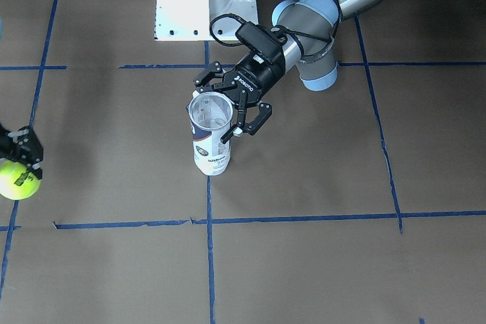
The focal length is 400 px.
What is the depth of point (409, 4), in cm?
111.6
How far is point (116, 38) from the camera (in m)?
1.02
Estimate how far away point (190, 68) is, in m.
0.99
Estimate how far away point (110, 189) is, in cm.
85.3
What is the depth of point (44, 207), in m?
0.83
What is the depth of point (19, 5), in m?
1.05
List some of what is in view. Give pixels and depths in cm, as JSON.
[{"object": "clear tennis ball can", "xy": [210, 113], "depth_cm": 77.2}, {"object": "near yellow tennis ball", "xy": [13, 180], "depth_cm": 66.0}]
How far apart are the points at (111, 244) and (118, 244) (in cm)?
1.3
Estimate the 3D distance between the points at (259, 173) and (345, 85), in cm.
32.9
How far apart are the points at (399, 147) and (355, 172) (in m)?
0.13
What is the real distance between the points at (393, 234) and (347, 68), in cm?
43.0
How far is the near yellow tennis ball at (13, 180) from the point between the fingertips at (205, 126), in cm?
32.9
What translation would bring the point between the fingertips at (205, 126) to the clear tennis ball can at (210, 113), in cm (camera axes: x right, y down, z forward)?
0.6, -3.0, 5.4
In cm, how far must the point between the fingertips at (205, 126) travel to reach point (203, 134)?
1.9
